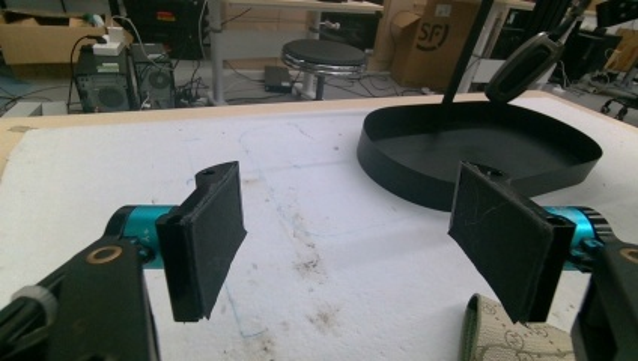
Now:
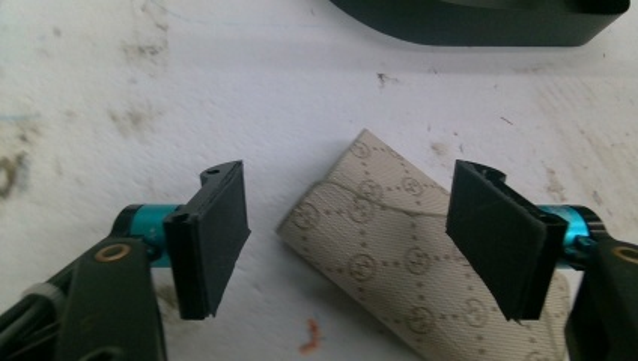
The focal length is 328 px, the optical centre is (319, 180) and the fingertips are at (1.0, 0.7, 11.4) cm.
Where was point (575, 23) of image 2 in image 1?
[574, 171]
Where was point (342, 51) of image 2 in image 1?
[427, 232]
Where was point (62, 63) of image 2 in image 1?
[266, 287]
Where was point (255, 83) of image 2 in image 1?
[384, 271]
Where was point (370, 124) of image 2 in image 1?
[473, 284]
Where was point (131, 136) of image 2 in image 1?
[327, 332]
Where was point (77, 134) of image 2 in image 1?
[295, 338]
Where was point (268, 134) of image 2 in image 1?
[411, 309]
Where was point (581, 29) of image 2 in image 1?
[579, 173]
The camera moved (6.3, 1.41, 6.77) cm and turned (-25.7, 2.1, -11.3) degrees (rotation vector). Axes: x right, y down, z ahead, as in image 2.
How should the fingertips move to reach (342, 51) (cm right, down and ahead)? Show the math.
In image 1: (427, 232)
Lens distortion: small
With the camera's turn undone = (427, 232) rotated by (25.7, -2.1, 11.3) degrees = (418, 103)
Disparity in x = 418 - 342 = 76 px
Pixels from centre = 418 - 319 = 99 px
Depth = (focal length × move right - pixels from centre × move ahead) / disparity = (328 × 6.3 - 99 × 6.77) / 76 = (2066.4 - 670.23) / 76 = 1396.17 / 76 = 18.4 cm
Right of the camera = (x - centre x) × depth / focal length = (342 - 319) × 18.4 / 328 = 1.3 cm
Down from the camera = (y - centre y) × depth / focal length = (51 - 180) × 18.4 / 328 = -7.2 cm
Offset = (right, down, depth) - fingertips = (1.3, -7.2, 18.4) - (1.0, 0.7, 11.4) = (0.3, -7.9, 7.0) cm
Is that point where the fingertips would close? no
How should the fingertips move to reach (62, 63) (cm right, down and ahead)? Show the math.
In image 1: (266, 287)
Lens distortion: small
With the camera's turn undone = (266, 287) rotated by (25.7, -2.1, 11.3) degrees = (250, 124)
Disparity in x = 250 - 62 = 188 px
Pixels from centre = 250 - 319 = -69 px
Depth = (focal length × move right - pixels from centre × move ahead) / disparity = (328 × 6.3 - (-69) × 6.77) / 188 = (2066.4 - (-467.13)) / 188 = 2533.53 / 188 = 13.5 cm
Right of the camera = (x - centre x) × depth / focal length = (62 - 319) × 13.5 / 328 = -10.6 cm
Down from the camera = (y - centre y) × depth / focal length = (63 - 180) × 13.5 / 328 = -4.8 cm
Offset = (right, down, depth) - fingertips = (-10.6, -4.8, 13.5) - (1.0, 0.7, 11.4) = (-11.6, -5.5, 2.1) cm
Is that point where the fingertips would close? no
